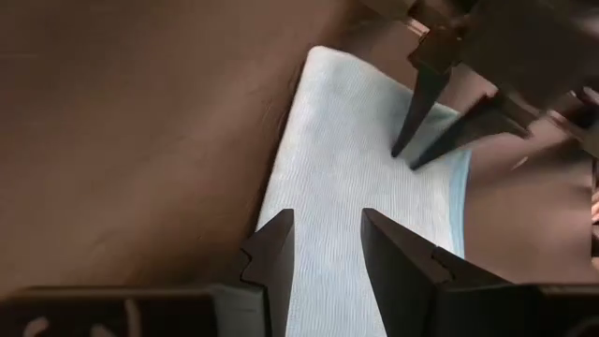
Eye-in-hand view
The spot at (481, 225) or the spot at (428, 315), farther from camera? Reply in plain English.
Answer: Between the spot at (428, 315) and the spot at (481, 225), the one that lies farther from the camera is the spot at (481, 225).
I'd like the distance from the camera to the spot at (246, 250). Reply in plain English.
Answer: By my estimate, the spot at (246, 250) is 7.3 cm from the camera.
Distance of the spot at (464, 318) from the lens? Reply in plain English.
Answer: Looking through the camera, the spot at (464, 318) is about 5.0 cm away.
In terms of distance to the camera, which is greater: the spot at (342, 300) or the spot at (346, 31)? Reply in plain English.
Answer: In this photo, of the spot at (342, 300) and the spot at (346, 31), the more distant one is the spot at (346, 31).
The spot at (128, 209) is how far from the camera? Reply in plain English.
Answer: By my estimate, the spot at (128, 209) is 14.8 cm from the camera.
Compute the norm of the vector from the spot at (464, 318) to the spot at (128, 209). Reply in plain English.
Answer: Measured point to point, the spot at (464, 318) and the spot at (128, 209) are 14.9 cm apart.
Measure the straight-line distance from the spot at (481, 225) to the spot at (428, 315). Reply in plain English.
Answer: The Euclidean distance from the spot at (481, 225) to the spot at (428, 315) measures 24.0 cm.
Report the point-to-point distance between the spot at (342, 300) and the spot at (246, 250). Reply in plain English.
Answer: The actual distance between the spot at (342, 300) and the spot at (246, 250) is close to 13.3 cm.
